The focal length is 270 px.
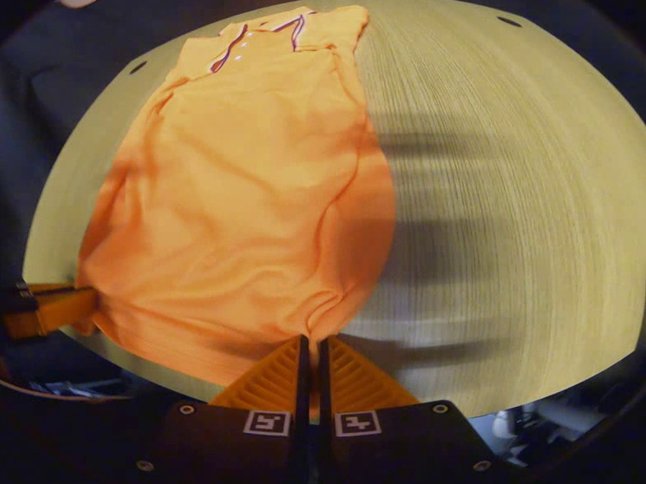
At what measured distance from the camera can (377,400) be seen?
0.275 ft

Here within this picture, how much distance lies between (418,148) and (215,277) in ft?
0.533

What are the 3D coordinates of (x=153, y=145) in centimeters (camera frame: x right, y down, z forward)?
(-16.4, -10.5, 20.1)

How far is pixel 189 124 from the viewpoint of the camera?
0.204m

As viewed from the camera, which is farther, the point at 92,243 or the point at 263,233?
the point at 92,243

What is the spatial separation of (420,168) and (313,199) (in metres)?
0.072

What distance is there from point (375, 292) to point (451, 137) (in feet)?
0.427

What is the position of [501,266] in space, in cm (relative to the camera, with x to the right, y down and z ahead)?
(10.2, 1.7, 12.6)

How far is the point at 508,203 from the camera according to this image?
135 mm

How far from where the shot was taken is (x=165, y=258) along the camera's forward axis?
0.546ft

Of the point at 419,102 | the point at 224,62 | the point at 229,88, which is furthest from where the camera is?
the point at 224,62

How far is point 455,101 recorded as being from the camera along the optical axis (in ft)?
0.540

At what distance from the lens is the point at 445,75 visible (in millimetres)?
176

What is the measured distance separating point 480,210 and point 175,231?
0.205 m

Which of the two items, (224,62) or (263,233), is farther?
(224,62)

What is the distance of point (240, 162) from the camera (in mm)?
177

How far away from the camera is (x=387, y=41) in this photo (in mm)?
208

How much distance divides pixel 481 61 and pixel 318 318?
317mm

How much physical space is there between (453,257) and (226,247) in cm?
13.6

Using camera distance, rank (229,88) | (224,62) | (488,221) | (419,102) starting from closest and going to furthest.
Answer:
(488,221) < (419,102) < (229,88) < (224,62)

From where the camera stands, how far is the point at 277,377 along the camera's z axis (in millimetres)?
102

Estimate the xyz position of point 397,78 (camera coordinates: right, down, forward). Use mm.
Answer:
(68, -162, 184)

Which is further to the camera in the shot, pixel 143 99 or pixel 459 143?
pixel 143 99
